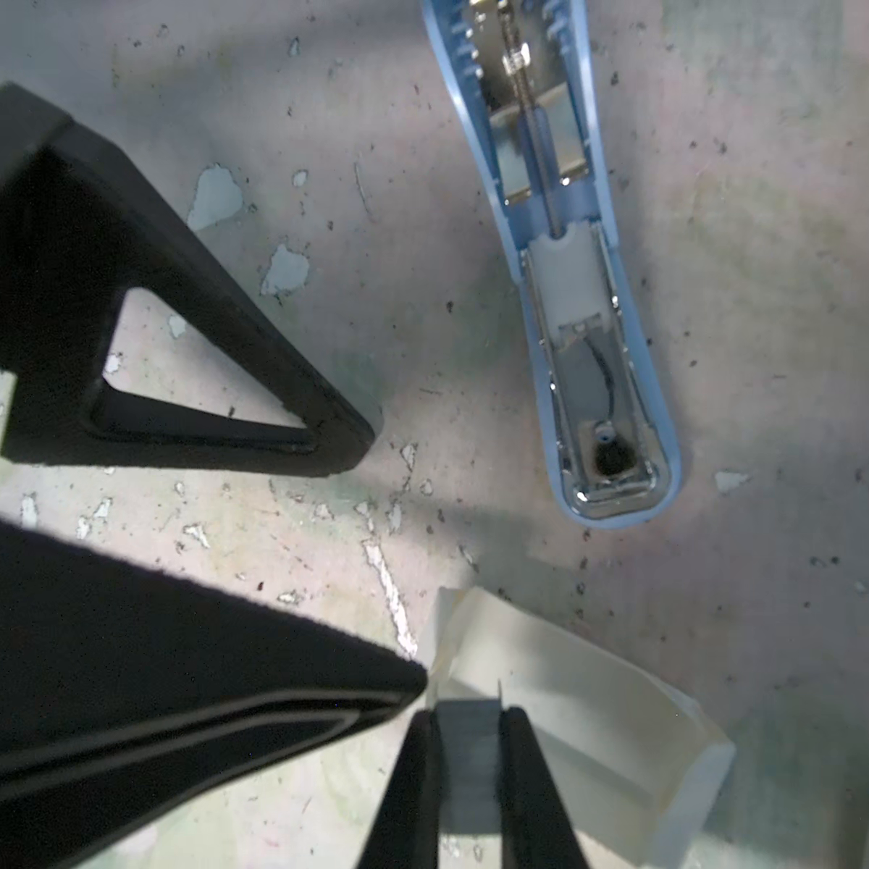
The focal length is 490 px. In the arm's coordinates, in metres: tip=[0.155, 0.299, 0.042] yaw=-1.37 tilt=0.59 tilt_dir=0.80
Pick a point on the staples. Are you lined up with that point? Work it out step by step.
Staples: at (471, 775)
Spot straight below the gripper: (458, 735)
Offset right in the picture: about 0.006 m
Offset up in the picture: about -0.001 m
Picture right, in the arm's axes = (cos(yaw), sin(yaw)) = (cos(-1.37), sin(-1.37)) = (0.199, -0.980)
Picture up, in the arm's axes = (-sin(yaw), cos(yaw)) = (0.980, 0.199)
Move = offset right * picture right + offset up * picture up = 0.006 * (0.199, -0.980) + (-0.001) * (0.980, 0.199) = (0.000, -0.006) m
Goal = tip + move = (0.155, 0.299) + (0.000, -0.006) = (0.155, 0.293) m
Length of the move = sqrt(0.000^2 + (-0.006)^2) = 0.006 m
Lined up (within 0.02 m)? 0.006 < 0.02, so yes
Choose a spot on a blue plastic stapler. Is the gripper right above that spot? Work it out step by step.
Blue plastic stapler: at (584, 301)
Spot straight below the gripper: (458, 735)
Offset right in the picture: about 0.023 m
Offset up in the picture: about 0.080 m
Picture right, in the arm's axes = (cos(yaw), sin(yaw)) = (cos(-1.37), sin(-1.37)) = (0.199, -0.980)
Picture up, in the arm's axes = (-sin(yaw), cos(yaw)) = (0.980, 0.199)
Move = offset right * picture right + offset up * picture up = 0.023 * (0.199, -0.980) + 0.080 * (0.980, 0.199) = (0.083, -0.007) m
Goal = tip + move = (0.155, 0.299) + (0.083, -0.007) = (0.238, 0.292) m
Length of the move = sqrt(0.083^2 + (-0.007)^2) = 0.083 m
Lined up (within 0.02 m)? 0.083 >= 0.02, so no
